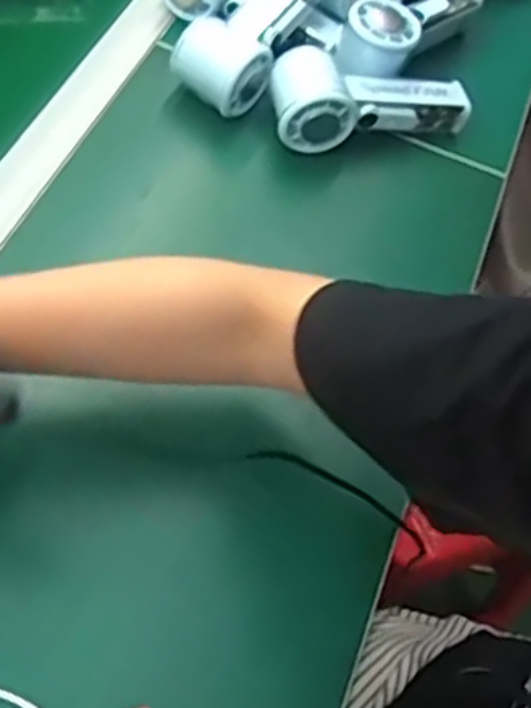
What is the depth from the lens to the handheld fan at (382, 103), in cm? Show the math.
Opposite edges: (275, 114), (462, 86)
Actual span parallel to the image plane: about 14.3 cm
Span in the image = sqrt((462 - 275)^2 + (114 - 86)^2) = 189 px
Focal length: about 870 px
Depth = focal length * actual span / span in the image = 870 * 14.3 / 189 = 65.8 cm
